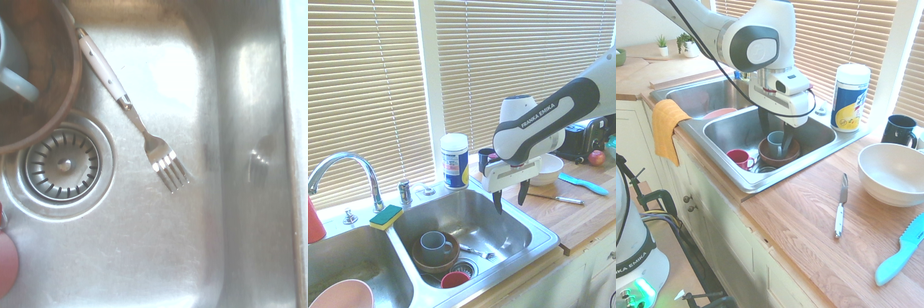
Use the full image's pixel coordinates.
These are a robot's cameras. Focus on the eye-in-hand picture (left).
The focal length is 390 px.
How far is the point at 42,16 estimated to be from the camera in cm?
38.8

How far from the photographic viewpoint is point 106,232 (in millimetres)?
404

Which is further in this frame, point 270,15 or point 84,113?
point 84,113

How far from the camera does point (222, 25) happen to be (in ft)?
1.21

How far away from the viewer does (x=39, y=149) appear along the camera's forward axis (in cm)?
41.8

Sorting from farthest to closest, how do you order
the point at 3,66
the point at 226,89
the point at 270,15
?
the point at 226,89
the point at 3,66
the point at 270,15

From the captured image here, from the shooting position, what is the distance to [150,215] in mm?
405

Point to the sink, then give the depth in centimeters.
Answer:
(164, 244), 40.2 centimeters

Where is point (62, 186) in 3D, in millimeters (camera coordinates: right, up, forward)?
(-97, -34, 416)

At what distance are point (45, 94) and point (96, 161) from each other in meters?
0.09

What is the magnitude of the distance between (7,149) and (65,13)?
13.5cm

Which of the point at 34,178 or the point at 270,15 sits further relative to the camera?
the point at 34,178

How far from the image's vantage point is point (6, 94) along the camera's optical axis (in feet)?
1.23

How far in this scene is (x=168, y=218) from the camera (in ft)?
1.32

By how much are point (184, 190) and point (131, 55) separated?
15.3 cm

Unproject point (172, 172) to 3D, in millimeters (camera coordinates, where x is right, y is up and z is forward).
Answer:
(19, -19, 405)

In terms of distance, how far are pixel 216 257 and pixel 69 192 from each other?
0.549 feet

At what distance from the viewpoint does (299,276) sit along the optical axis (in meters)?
0.21

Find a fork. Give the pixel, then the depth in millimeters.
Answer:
[145, 131], 408 millimeters
